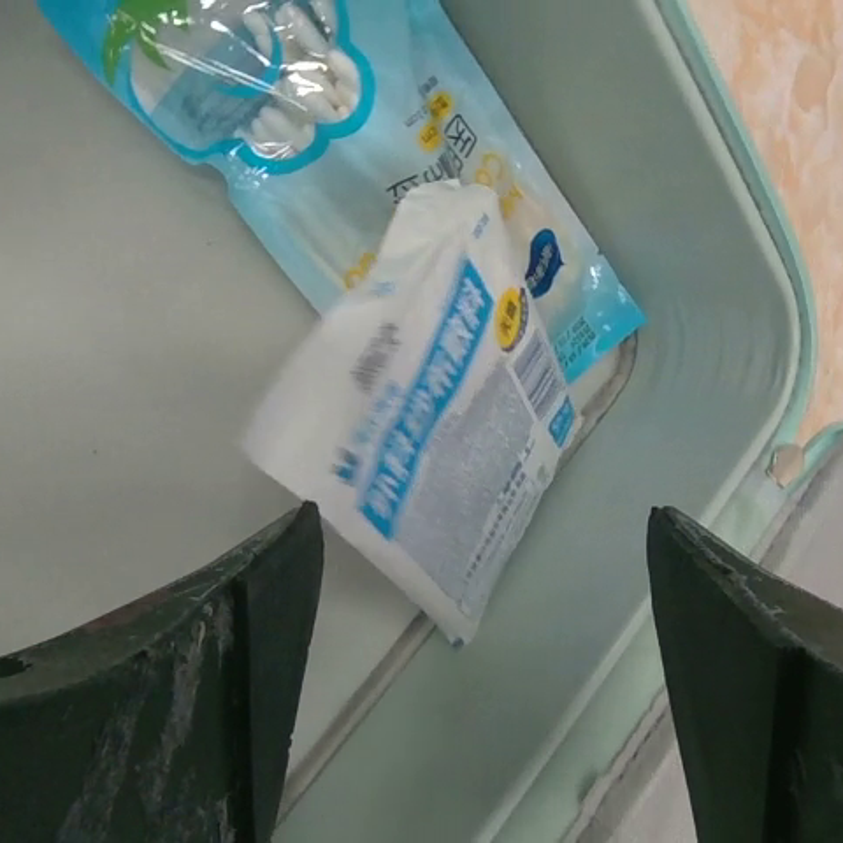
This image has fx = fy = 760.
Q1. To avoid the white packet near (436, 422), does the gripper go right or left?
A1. Right

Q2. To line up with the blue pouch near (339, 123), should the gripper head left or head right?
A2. Left

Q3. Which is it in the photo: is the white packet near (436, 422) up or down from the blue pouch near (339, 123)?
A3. Down

